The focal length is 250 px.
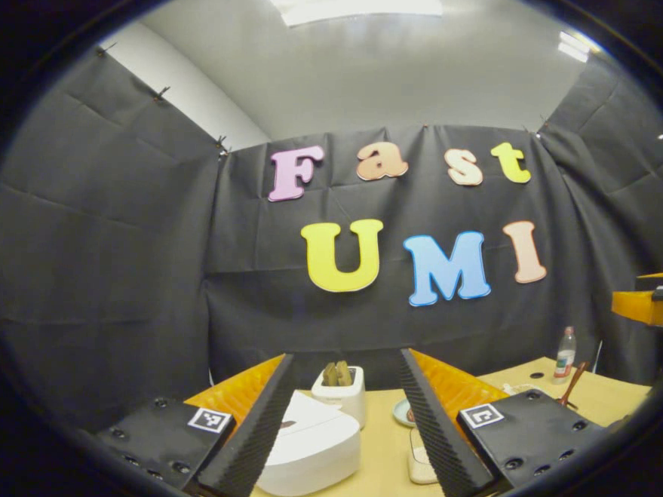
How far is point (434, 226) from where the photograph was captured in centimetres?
95.6

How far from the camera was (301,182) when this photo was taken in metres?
1.178

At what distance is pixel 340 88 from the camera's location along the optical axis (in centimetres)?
237.1

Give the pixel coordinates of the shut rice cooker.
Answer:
[314, 450]

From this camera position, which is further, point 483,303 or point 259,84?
point 259,84

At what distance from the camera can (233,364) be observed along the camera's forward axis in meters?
0.946

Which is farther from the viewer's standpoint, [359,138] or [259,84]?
[259,84]

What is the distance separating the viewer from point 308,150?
3.961ft

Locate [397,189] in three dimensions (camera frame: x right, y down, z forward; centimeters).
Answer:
(30.0, -30.6, 103.9)

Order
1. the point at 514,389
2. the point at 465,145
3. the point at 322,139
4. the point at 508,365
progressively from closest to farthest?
the point at 514,389 < the point at 508,365 < the point at 465,145 < the point at 322,139

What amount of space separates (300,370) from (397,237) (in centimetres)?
76.6

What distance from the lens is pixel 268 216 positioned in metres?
1.139

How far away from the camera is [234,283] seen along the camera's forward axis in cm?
105.9

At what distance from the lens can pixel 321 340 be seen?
91.6 centimetres

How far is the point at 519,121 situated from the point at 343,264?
10.770ft

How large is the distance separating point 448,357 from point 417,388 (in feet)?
2.963

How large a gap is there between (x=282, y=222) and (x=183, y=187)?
0.590 metres

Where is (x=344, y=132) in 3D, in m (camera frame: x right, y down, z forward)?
(0.065, -0.750, 1.223)
